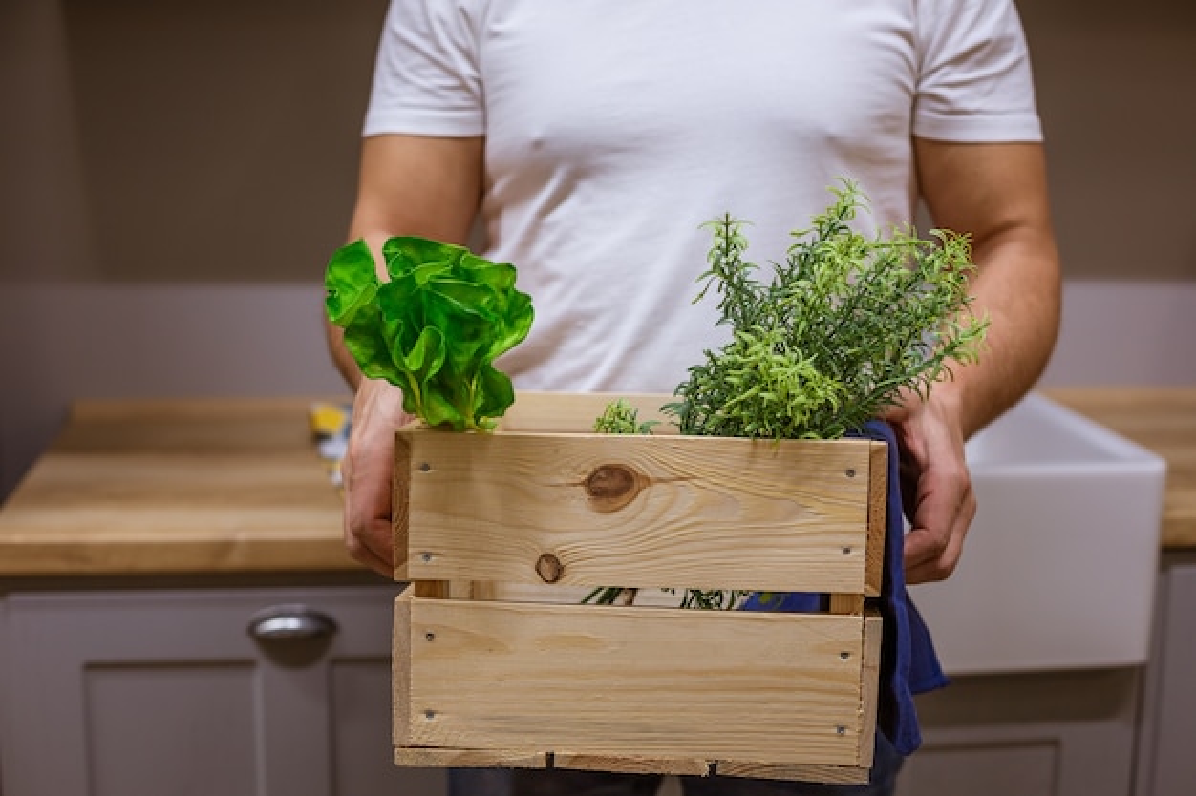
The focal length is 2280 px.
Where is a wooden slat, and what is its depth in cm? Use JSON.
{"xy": [629, 682], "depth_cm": 172.7}
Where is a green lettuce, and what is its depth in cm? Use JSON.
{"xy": [430, 325], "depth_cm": 160.4}
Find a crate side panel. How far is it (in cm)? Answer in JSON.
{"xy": [639, 512], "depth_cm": 168.5}
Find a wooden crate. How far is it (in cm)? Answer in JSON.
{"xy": [654, 653], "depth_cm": 172.4}
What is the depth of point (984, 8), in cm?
213.9
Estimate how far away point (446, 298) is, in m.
1.59
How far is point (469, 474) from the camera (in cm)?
169.4
